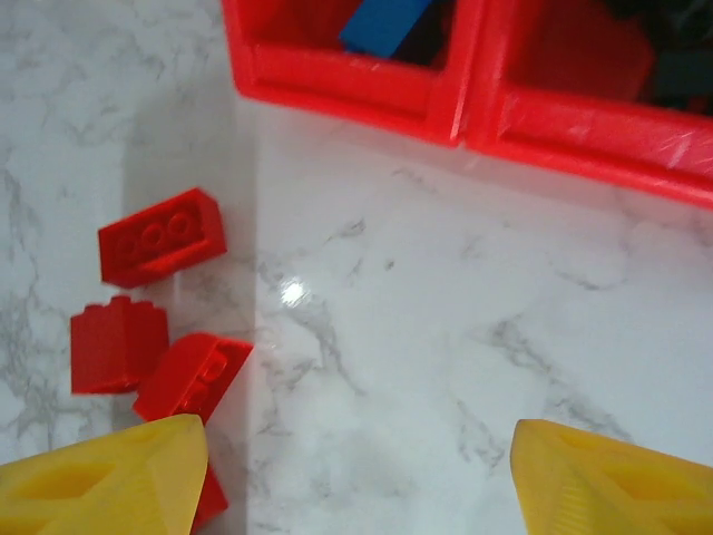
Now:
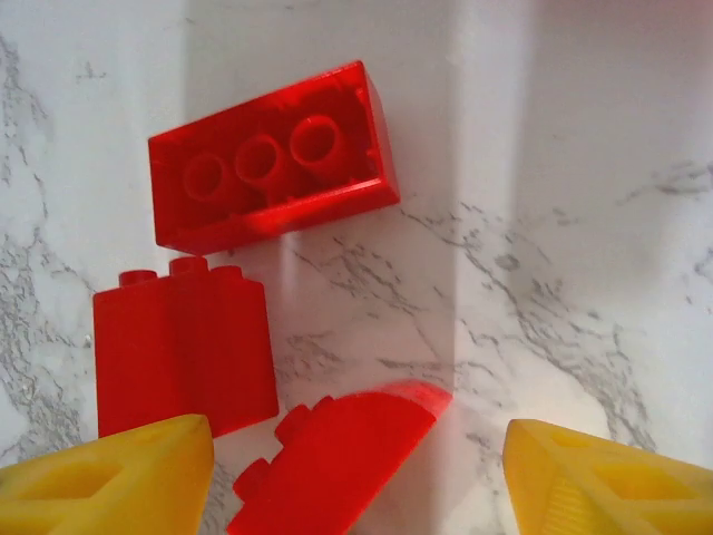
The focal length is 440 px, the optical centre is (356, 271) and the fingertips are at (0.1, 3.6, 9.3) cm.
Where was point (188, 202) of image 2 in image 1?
[118, 259]
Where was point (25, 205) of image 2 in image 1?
[23, 274]
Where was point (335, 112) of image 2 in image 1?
[187, 211]
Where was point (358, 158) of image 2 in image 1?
[198, 231]
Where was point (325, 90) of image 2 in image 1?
[182, 201]
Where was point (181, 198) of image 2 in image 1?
[114, 258]
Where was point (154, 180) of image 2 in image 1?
[101, 250]
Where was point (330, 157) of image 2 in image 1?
[186, 231]
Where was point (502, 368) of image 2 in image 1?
[276, 328]
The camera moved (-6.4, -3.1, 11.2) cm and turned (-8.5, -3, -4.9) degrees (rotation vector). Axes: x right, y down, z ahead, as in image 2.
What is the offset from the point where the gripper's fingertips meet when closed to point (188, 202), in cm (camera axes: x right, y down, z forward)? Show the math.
In image 1: (118, 259)
Lens distortion: small
Without the rotation = (118, 259) rotated by (8.5, 3, 4.9) degrees = (148, 175)
Disparity in x = 148 - 188 = -40 px
Pixels from centre = 148 - 356 = -208 px
Depth = (focal length · move right - pixels from centre · move ahead) / disparity = (440 · (-6.4) - (-208) · 11.2) / (-40) = (-2816 - (-2329.6)) / (-40) = -486.4 / (-40) = 12.2 cm
Right of the camera = (x - centre x) · depth / focal length = (188 - 356) · 12.2 / 440 = -4.7 cm
Down from the camera = (y - centre y) · depth / focal length = (202 - 271) · 12.2 / 440 = -1.9 cm
From the fingertips = (right, down, depth) - fingertips = (-4.7, -1.9, 12.2) - (0.1, 3.6, 9.3) = (-4.8, -5.5, 2.9) cm
Is that point where the fingertips would close? no
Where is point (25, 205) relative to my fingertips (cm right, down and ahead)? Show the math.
In image 1: (23, 274)
Lens distortion: small
Without the rotation = (23, 274) rotated by (8.5, 3, 4.9) degrees = (57, 182)
Disparity in x = 57 - 25 = 32 px
Pixels from centre = 57 - 356 = -299 px
Depth = (focal length · move right - pixels from centre · move ahead) / disparity = (440 · (-6.4) - (-299) · 11.2) / 32 = (-2816 - (-3348.8)) / 32 = 532.8 / 32 = 16.6 cm
Right of the camera ≈ -12.7 cm
Down from the camera ≈ -2.5 cm
From the fingertips = (right, down, depth) - fingertips = (-12.7, -2.5, 16.6) - (0.1, 3.6, 9.3) = (-12.8, -6.1, 7.3) cm
Is that point where the fingertips would close? no
